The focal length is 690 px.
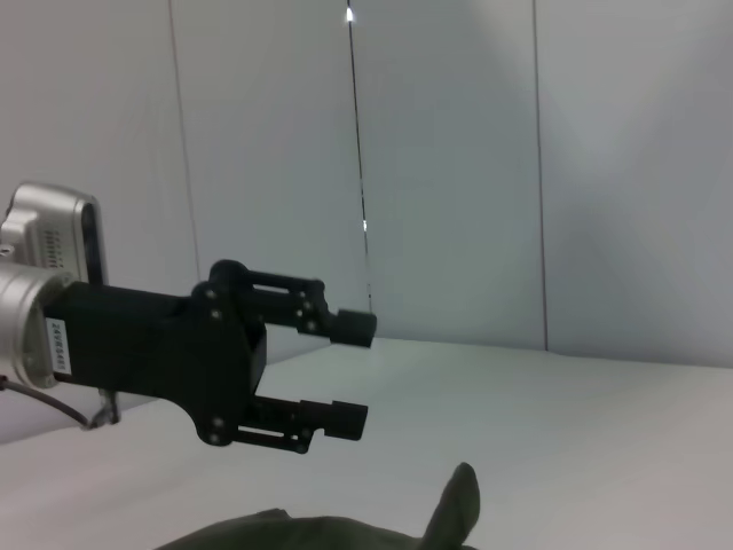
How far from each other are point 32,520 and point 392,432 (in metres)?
0.368

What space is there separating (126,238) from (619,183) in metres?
0.716

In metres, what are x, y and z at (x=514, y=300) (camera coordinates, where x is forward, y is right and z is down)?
(1.153, 0.236, 0.039)

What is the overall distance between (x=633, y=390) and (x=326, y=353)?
0.566 meters

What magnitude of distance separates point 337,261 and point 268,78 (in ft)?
1.179

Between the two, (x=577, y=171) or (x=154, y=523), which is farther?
(x=577, y=171)

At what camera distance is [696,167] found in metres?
0.927

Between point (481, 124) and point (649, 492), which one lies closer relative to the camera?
point (649, 492)

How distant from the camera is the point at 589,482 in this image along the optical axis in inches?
24.07

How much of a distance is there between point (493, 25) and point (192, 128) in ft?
1.650

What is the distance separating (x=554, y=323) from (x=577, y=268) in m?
0.099

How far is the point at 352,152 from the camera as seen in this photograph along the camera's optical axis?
135.7cm

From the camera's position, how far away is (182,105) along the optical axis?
1079mm

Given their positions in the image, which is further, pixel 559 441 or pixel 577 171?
pixel 577 171

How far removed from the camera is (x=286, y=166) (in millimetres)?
1239

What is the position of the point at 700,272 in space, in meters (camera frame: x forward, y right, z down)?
(0.943, 0.441, -0.007)

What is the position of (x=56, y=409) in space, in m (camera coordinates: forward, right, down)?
(0.949, -0.428, 0.179)

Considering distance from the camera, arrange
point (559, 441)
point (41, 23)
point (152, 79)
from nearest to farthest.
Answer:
point (559, 441), point (41, 23), point (152, 79)

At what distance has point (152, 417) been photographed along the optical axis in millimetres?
943

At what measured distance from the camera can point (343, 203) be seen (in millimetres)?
1344

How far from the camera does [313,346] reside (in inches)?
51.21

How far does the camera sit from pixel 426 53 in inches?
47.88

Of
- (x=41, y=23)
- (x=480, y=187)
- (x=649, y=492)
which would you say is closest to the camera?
(x=649, y=492)
